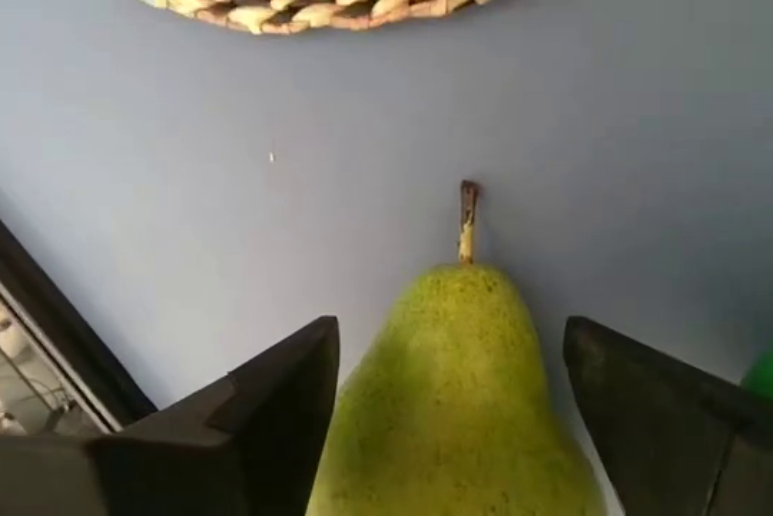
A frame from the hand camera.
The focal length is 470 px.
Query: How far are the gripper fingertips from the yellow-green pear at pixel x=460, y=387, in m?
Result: I estimate 0.024 metres.
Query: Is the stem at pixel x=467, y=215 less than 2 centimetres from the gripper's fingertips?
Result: no
